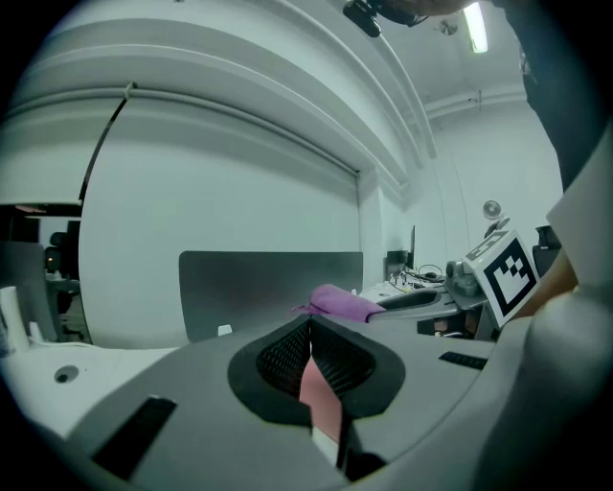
range the point at 286,148 to the cloth seen at 340,301: 932 mm
less depth (the cloth seen at 340,301 vs the point at 373,175): the cloth seen at 340,301
the point at 376,154 depth (from camera): 1275 mm
the point at 286,148 distance to camera: 799 mm
closer one (the point at 219,179, the point at 411,215): the point at 219,179
the point at 315,173 camera depth: 953 mm
the point at 335,187 depth: 1092 mm
the point at 373,175 → the point at 411,215 length: 1092 mm
